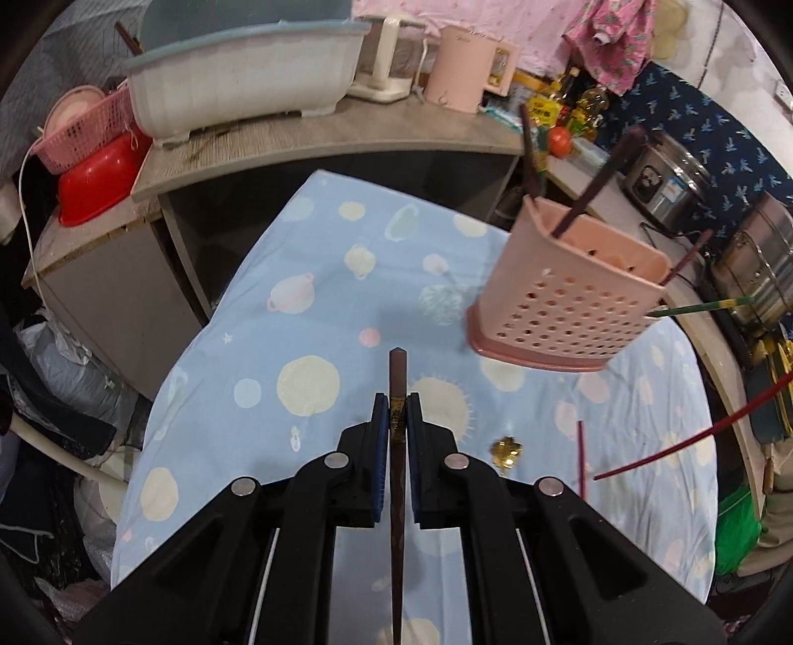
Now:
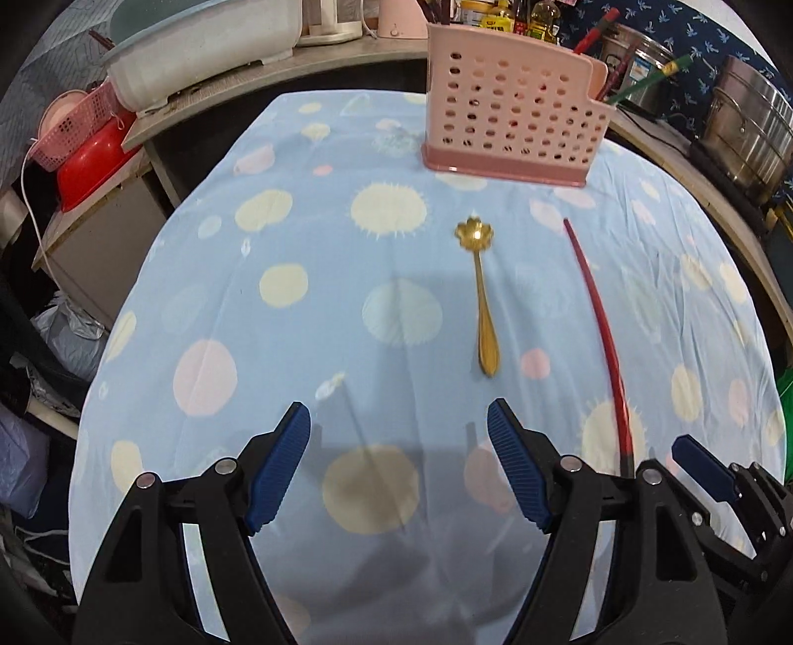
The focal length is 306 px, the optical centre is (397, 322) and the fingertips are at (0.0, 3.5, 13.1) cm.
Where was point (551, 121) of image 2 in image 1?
[602, 332]
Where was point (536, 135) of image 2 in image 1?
[583, 341]
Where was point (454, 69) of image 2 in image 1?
[540, 283]
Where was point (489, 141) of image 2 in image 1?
[540, 341]
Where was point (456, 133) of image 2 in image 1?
[513, 331]
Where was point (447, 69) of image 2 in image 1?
[533, 281]
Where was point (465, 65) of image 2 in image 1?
[552, 282]
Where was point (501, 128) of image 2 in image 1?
[556, 334]
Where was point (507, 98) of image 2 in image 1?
[574, 314]
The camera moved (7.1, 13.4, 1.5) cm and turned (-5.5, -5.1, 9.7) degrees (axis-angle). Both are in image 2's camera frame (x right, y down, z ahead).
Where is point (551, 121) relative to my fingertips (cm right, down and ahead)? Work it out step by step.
Match in image 1: (602, 332)
Lens distortion: too large to triangulate
Depth ≈ 20.6 cm
Right of the camera ≈ 14.0 cm
Down from the camera ≈ -18.2 cm
From the fingertips = (right, down, depth) - fingertips = (14.0, -18.2, 20.6) - (0.0, 3.5, 13.1) = (14.0, -21.7, 7.5) cm
Would the fingertips close on that exact spot? no
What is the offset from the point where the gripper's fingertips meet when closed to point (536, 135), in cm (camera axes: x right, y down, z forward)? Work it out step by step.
Match in image 1: (583, 341)
Lens distortion: too large to triangulate
Depth ≈ 22.2 cm
Right of the camera ≈ 12.9 cm
Down from the camera ≈ -17.2 cm
From the fingertips = (right, down, depth) - fingertips = (12.9, -17.2, 22.2) - (0.0, 3.5, 13.1) = (12.9, -20.7, 9.1) cm
Would the fingertips close on that exact spot? no
